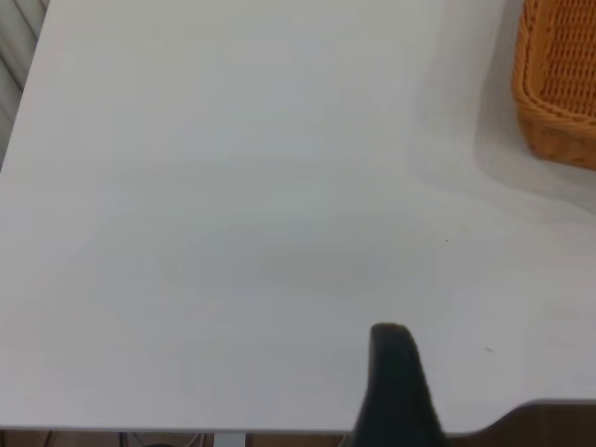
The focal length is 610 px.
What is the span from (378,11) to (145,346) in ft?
1.34

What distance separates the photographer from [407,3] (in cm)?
64.6

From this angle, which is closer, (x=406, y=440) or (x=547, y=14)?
(x=406, y=440)

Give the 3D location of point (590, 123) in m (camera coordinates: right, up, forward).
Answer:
(0.214, 0.074, 0.456)

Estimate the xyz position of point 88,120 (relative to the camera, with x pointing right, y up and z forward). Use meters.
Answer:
(-0.201, 0.100, 0.596)

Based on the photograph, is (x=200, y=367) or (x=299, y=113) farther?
(x=299, y=113)

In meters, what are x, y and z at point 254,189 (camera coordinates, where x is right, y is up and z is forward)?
(-0.039, 0.031, 0.554)

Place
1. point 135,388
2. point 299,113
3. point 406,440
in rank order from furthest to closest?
point 299,113 → point 135,388 → point 406,440

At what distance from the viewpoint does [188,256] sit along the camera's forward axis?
0.53 metres

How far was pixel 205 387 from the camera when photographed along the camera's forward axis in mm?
476

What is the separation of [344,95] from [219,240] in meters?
0.19

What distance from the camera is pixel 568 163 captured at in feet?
1.78

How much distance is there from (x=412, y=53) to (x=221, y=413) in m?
0.39

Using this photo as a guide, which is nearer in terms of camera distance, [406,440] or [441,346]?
[406,440]

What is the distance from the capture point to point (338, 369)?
0.48 meters

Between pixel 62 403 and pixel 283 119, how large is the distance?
31.1 cm

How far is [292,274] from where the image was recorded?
0.52 m

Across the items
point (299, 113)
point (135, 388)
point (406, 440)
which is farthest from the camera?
point (299, 113)

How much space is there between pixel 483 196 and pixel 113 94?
0.37 metres

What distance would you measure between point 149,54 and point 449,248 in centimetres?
35.7

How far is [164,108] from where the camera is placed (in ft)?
1.96

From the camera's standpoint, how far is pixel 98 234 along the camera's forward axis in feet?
1.77

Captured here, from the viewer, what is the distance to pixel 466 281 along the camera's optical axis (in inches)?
19.88
